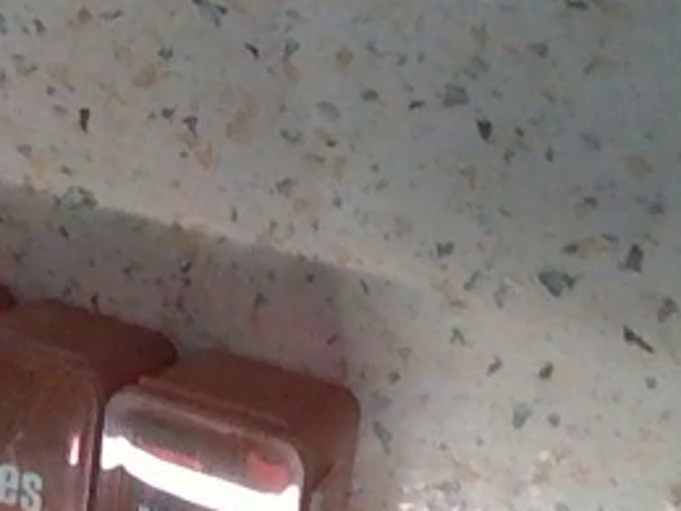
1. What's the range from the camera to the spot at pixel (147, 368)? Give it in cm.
13.9 cm.
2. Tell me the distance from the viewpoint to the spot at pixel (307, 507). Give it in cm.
12.5 cm.
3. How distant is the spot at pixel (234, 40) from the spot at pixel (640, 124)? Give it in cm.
5.5 cm.
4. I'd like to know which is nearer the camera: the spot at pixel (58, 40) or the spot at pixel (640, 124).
The spot at pixel (640, 124).
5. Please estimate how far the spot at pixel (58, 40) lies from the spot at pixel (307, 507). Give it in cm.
7.6 cm.
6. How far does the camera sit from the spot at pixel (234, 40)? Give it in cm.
13.9 cm.
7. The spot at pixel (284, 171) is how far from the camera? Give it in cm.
14.0 cm.
